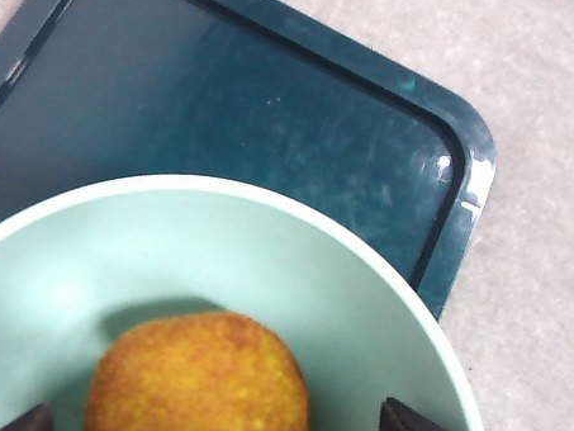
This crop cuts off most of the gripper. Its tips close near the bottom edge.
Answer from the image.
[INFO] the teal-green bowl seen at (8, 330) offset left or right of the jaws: Left: 5.2 cm
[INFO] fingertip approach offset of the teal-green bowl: 2.1 cm
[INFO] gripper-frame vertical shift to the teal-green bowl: Up: 1.1 cm
